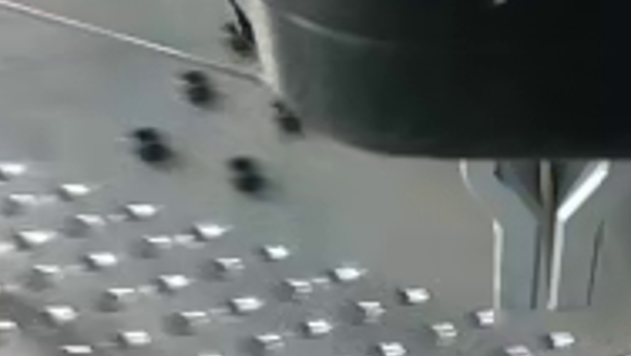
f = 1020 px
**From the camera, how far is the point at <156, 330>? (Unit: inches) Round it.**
roughly 10 inches

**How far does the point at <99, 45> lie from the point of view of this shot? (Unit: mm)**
roughly 352 millimeters

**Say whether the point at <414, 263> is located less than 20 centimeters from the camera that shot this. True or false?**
false

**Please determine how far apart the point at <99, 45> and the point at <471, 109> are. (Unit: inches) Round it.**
roughly 11 inches

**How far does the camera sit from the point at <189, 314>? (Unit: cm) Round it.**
roughly 27 centimeters

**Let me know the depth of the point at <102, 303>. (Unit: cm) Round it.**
roughly 27 centimeters

